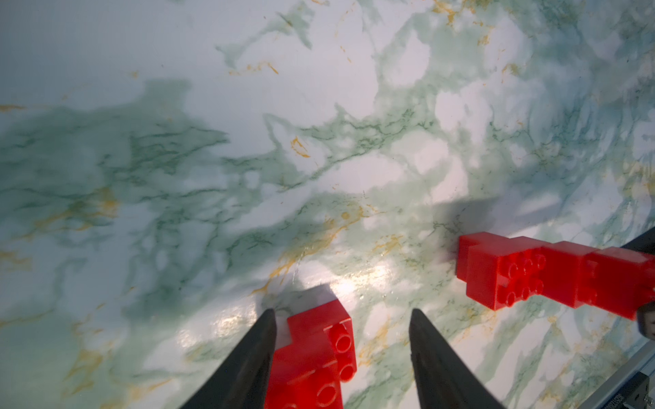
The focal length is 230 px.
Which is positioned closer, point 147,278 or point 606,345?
point 147,278

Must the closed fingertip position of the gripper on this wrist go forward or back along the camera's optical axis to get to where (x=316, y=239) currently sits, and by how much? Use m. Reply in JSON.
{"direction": "forward", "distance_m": 0.037}

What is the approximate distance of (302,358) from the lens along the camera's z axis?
10.5 centimetres

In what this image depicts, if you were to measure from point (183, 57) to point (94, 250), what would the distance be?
8.4 cm

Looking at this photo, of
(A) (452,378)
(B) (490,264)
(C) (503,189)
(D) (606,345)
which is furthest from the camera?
(D) (606,345)

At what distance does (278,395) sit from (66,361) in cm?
8.7

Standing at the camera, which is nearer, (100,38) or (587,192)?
(100,38)

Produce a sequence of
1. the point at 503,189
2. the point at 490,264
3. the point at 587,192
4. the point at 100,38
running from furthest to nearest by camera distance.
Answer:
the point at 587,192
the point at 503,189
the point at 490,264
the point at 100,38

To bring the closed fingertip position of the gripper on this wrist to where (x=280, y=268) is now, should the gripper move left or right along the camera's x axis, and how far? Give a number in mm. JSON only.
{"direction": "left", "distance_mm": 32}

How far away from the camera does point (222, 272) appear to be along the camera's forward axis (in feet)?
0.373

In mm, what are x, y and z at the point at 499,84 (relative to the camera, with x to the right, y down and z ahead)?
(126, -79, 180)

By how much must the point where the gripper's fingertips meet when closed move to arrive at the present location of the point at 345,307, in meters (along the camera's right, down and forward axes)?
(0.004, 0.017, 0.048)

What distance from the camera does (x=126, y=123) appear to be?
0.095 meters

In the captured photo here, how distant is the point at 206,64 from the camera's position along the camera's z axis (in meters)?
0.104

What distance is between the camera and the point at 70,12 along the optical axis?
85 mm

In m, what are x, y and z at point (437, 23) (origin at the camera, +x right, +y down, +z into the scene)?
(0.066, -0.105, 0.151)

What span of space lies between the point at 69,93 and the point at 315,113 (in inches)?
3.86

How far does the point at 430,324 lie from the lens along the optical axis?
8.4cm

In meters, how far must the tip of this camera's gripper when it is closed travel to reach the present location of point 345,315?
0.033

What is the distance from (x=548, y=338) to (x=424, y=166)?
24.6 centimetres

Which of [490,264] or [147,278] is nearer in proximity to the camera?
[147,278]

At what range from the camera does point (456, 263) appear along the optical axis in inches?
7.03

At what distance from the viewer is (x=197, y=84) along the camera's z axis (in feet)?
0.338

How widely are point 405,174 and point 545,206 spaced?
0.169 m

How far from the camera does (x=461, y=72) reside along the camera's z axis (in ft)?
0.535

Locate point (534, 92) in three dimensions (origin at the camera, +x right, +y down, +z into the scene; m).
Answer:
(0.169, -0.081, 0.197)

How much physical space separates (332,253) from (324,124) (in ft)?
0.230
